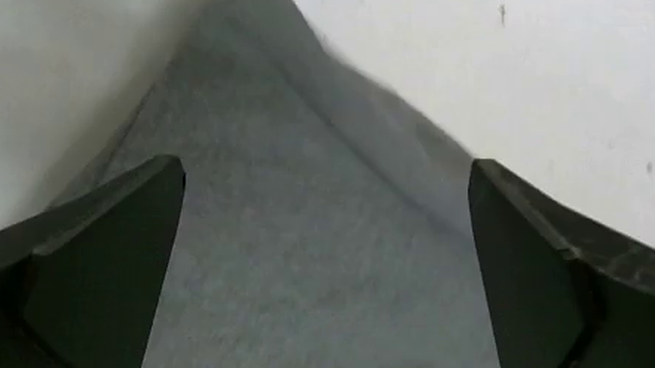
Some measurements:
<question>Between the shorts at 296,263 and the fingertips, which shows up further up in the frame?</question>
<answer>In the frame, the fingertips appear further up.</answer>
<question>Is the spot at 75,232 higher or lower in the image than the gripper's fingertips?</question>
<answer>In the image, the spot at 75,232 appears lower than the gripper's fingertips.</answer>
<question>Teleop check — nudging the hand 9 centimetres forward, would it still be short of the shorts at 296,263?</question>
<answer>Nope</answer>
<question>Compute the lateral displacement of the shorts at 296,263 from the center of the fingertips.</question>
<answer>It's 2.3 centimetres left.</answer>
